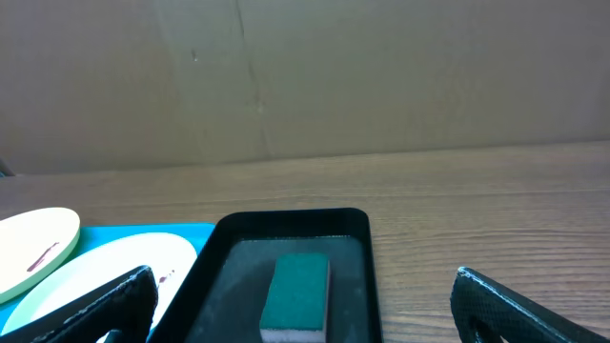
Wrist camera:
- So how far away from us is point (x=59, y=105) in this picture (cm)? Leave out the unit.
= 65.9
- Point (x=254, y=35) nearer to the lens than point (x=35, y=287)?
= no
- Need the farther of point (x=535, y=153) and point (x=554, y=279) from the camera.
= point (x=535, y=153)
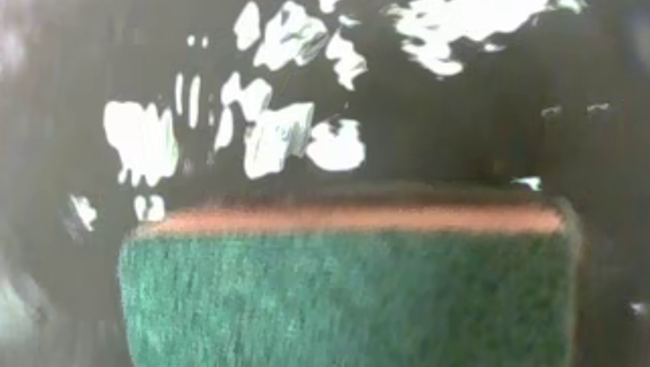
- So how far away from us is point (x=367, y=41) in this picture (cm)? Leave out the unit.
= 10.2
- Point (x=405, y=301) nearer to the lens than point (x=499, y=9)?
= yes
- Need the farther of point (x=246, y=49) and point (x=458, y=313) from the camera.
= point (x=246, y=49)
